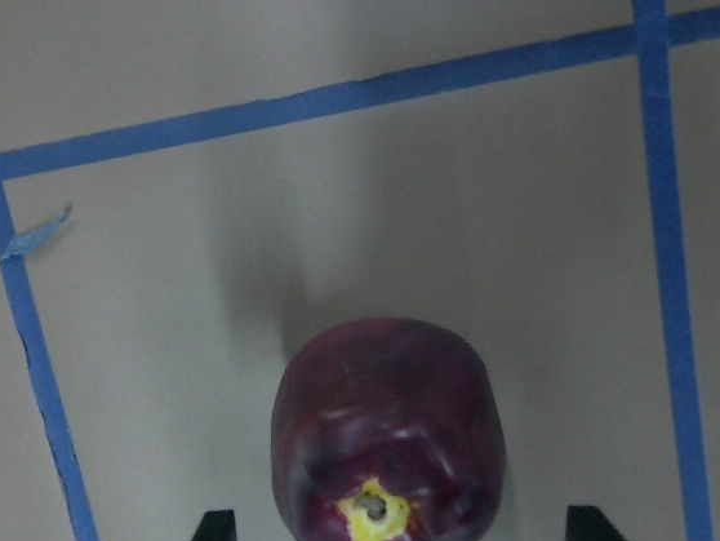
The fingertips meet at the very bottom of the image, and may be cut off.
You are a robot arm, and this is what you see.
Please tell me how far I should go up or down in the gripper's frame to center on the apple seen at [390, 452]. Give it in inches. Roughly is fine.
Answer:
Up: 1 inch
